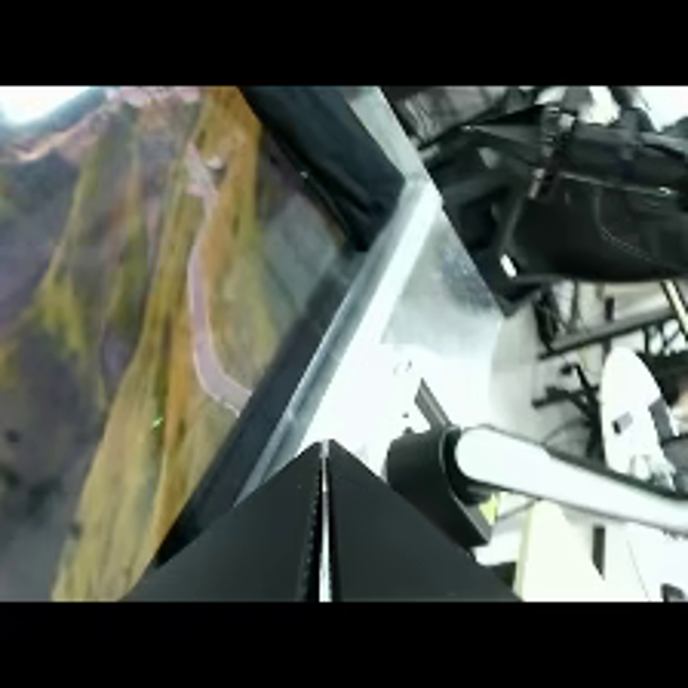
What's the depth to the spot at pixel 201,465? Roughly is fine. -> 65 centimeters
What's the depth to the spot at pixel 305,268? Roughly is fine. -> 85 centimeters
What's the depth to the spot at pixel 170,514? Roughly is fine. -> 60 centimeters
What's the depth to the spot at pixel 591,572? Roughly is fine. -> 118 centimeters
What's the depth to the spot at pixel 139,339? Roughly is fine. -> 62 centimeters
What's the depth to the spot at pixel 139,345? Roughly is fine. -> 62 centimeters
